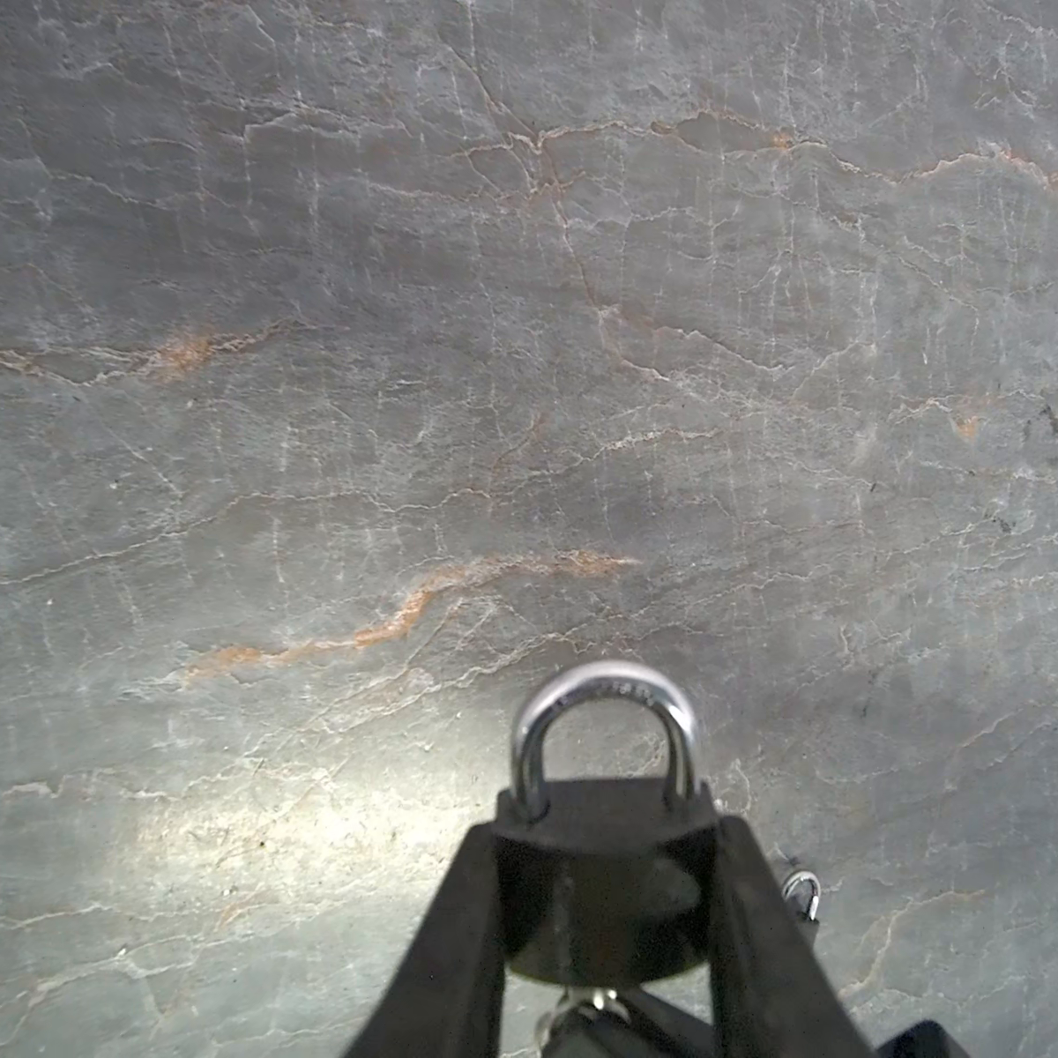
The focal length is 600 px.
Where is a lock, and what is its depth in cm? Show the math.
Location: (603, 846)
Opposite edges: (604, 661), (604, 987)
Apparent span = 987 - 661 = 326 px
Physical span ~ 4.5 cm
Depth = focal length * physical span / apparent span = 600 * 4.5 / 326 = 8.3 cm
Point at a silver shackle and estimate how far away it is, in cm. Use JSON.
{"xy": [626, 681], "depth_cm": 7.9}
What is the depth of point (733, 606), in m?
0.29
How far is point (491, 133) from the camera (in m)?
0.24
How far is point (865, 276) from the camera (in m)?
0.31
